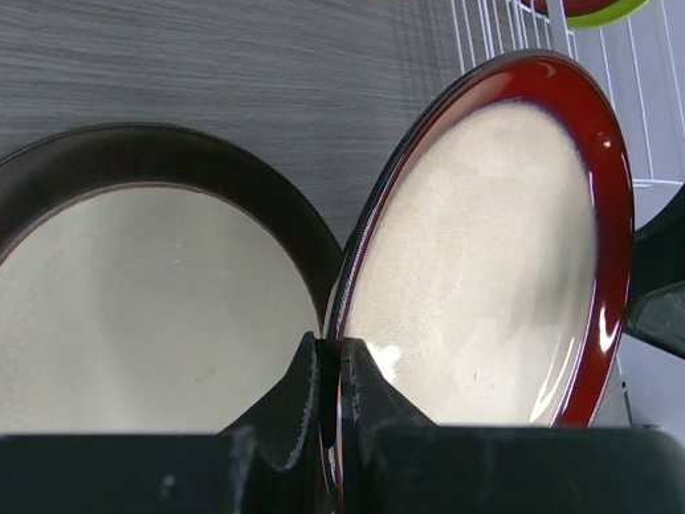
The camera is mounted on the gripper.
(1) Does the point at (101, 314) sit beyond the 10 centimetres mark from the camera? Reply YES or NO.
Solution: YES
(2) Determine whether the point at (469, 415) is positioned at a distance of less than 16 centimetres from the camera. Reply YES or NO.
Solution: NO
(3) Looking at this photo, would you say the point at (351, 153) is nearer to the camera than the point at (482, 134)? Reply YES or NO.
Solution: NO
